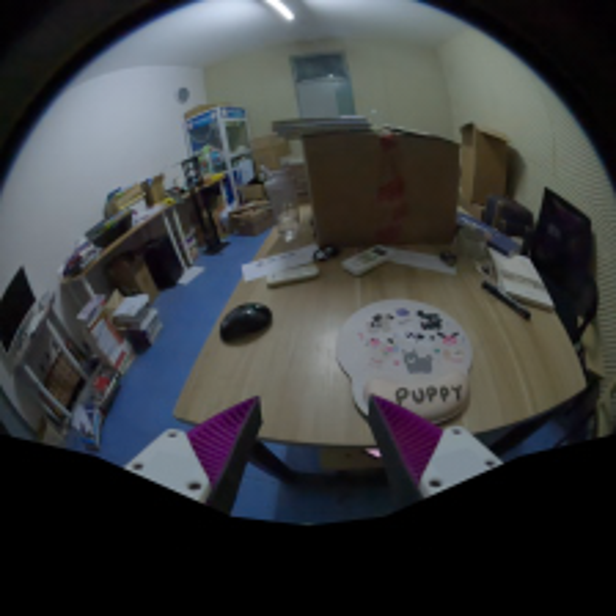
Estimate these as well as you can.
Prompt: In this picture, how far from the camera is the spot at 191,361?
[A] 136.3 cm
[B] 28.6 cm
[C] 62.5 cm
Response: A

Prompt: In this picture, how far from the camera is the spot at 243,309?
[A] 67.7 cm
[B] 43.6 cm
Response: B

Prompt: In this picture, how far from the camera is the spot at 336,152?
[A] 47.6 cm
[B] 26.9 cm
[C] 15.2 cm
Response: A

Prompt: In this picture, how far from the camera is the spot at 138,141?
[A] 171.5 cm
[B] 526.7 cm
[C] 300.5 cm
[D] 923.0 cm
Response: A

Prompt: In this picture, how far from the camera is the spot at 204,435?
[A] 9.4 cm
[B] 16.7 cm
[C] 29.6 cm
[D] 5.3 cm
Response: A

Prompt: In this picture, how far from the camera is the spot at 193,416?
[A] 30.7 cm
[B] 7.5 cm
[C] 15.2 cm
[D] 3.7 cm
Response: A

